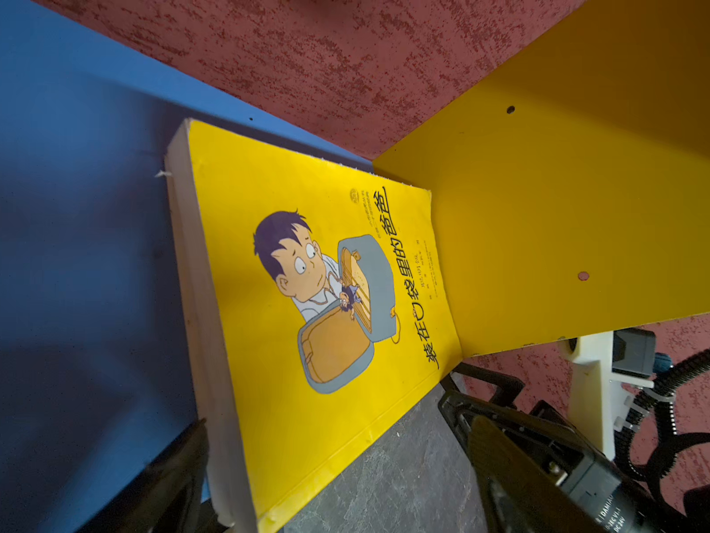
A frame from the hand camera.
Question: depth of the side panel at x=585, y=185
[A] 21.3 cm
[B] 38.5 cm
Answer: A

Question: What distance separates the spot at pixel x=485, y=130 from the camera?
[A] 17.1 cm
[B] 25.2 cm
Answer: B

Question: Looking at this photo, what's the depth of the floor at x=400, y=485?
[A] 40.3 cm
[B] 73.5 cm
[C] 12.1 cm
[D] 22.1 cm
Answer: A

